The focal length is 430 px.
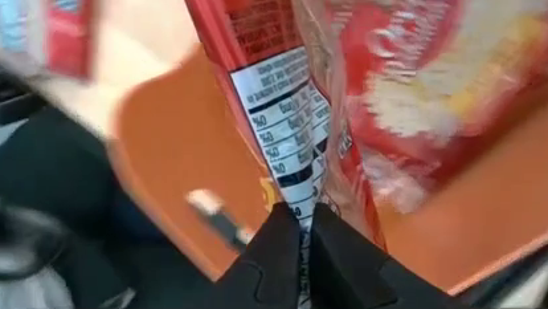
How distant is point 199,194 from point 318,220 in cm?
21.1

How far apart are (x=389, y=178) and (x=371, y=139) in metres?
0.030

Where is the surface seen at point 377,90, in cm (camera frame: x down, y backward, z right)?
(-4.1, -27.8, 6.7)

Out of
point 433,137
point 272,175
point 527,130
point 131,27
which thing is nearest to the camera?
point 272,175

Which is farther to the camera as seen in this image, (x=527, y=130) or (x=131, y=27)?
(x=131, y=27)

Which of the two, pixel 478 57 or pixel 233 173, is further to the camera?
pixel 233 173

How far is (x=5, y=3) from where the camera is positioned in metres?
0.366

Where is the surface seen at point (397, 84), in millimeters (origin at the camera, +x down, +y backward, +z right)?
(-45, -274, 79)

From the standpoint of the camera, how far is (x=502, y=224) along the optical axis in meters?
0.193

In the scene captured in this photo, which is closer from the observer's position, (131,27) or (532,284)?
(532,284)

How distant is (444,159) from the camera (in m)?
0.280

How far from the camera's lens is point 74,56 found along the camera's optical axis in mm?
364

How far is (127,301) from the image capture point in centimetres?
71.0

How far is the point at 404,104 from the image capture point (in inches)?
10.91

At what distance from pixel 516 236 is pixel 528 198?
2.4 centimetres

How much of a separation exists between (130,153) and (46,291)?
1.859 feet

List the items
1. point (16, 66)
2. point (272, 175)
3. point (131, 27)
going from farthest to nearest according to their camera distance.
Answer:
point (16, 66)
point (131, 27)
point (272, 175)

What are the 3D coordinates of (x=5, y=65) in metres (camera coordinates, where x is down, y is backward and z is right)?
(-0.088, -0.414, -0.266)

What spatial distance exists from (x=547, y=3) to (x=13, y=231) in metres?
0.809

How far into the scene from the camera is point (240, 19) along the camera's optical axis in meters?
0.084

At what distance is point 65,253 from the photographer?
2.404 feet

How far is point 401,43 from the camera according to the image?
10.48 inches

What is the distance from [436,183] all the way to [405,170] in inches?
0.83
